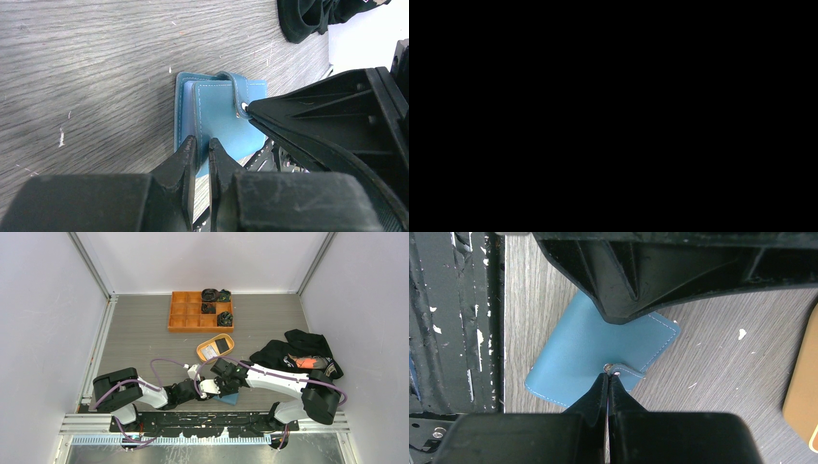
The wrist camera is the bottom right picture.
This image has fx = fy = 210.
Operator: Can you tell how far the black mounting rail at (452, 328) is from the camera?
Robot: 15.2 centimeters, roughly.
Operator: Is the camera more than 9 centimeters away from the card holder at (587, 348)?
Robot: Yes.
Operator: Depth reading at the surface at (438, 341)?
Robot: I'd say 15.6 centimeters.
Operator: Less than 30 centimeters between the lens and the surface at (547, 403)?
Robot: Yes.
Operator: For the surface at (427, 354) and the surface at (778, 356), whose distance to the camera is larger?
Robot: The surface at (778, 356) sits farther back.
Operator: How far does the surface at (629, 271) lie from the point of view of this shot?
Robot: Maybe 7.8 centimeters.
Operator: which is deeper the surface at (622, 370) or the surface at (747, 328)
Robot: Looks like the surface at (747, 328).
